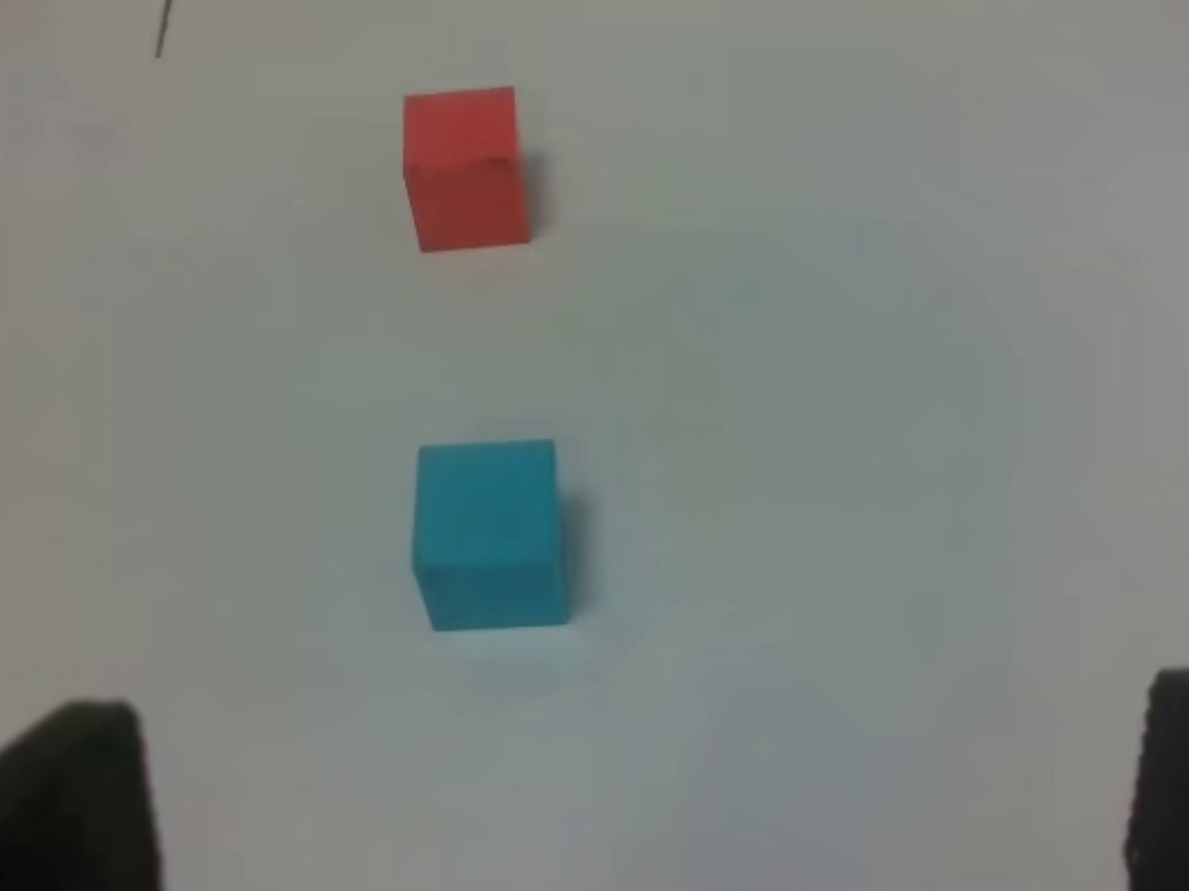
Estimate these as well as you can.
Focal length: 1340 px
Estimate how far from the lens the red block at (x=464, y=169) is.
45.2 cm or so.

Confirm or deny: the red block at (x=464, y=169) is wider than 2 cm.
yes

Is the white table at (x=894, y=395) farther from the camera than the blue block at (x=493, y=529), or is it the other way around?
The white table.

